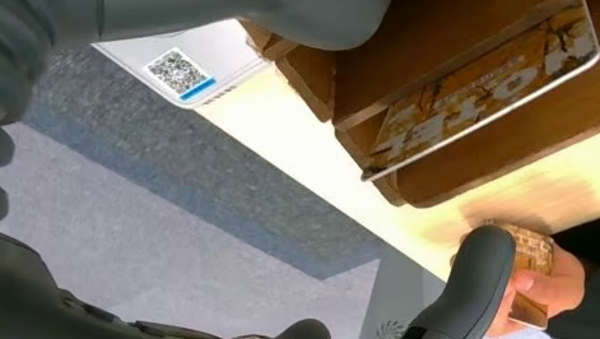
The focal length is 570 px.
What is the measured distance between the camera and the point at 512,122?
166 millimetres

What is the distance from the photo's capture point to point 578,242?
19.27 inches

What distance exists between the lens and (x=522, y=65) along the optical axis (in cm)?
12.8

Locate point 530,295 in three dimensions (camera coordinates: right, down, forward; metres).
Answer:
(0.181, 0.098, 0.419)

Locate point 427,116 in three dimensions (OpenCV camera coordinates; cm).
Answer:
(3.3, -1.4, 14.6)

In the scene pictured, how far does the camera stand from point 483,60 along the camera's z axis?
0.15 meters

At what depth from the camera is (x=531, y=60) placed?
0.13 meters

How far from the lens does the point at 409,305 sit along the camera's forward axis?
4.350 feet

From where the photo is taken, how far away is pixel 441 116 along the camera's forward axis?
139 mm

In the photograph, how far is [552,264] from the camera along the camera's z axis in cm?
43.9

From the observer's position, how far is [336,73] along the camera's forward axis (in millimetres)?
196

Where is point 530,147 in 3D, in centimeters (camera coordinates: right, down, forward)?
(6.7, -0.7, 15.8)
